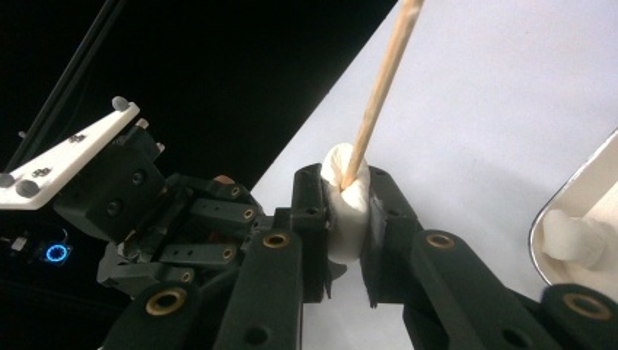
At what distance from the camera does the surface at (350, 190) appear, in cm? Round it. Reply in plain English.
The distance from the camera to the surface at (350, 190) is 9 cm.
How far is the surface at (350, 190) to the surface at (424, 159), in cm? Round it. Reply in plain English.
The surface at (350, 190) and the surface at (424, 159) are 18 cm apart.
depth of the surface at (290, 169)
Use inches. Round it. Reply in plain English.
The surface at (290, 169) appears at a camera distance of 16 in.
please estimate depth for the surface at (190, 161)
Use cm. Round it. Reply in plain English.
Looking through the camera, the surface at (190, 161) is about 104 cm away.
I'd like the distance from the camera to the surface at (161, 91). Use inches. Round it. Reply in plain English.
From the viewpoint of this photo, the surface at (161, 91) is 37 in away.
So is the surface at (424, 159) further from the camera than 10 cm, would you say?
Yes.
